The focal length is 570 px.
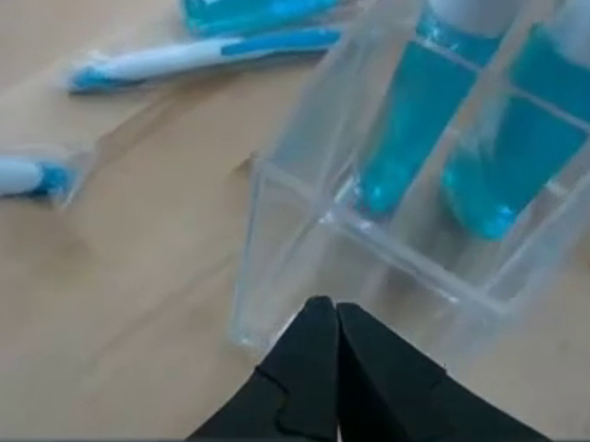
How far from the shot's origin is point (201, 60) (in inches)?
8.80

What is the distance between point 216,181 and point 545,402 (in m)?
0.127

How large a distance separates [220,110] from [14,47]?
86 millimetres

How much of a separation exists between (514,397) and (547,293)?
0.043 m

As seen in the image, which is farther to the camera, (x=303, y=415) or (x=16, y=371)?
(x=16, y=371)

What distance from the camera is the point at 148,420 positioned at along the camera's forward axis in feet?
0.486

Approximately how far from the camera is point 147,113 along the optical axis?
0.212 meters

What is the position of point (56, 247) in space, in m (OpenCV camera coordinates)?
(-0.074, 0.008, 0.173)

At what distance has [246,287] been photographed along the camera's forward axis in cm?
17.6

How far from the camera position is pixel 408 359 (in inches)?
3.14

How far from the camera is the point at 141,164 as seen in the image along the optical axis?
19.7 cm

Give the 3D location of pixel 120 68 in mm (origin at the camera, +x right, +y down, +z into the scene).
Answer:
(-66, -58, 213)

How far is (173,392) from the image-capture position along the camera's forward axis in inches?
6.04

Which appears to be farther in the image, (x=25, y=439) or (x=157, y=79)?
(x=157, y=79)

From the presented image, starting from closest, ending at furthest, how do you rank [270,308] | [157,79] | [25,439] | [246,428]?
[246,428], [25,439], [270,308], [157,79]

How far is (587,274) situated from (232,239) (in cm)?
12.7

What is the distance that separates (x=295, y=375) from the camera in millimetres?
74

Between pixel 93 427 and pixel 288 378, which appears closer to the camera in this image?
pixel 288 378

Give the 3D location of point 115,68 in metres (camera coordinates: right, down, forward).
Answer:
(-0.068, -0.058, 0.212)

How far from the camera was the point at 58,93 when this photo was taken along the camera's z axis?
0.690 ft

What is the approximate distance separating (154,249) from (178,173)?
3.3 centimetres

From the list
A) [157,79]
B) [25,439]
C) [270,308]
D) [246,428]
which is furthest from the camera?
[157,79]
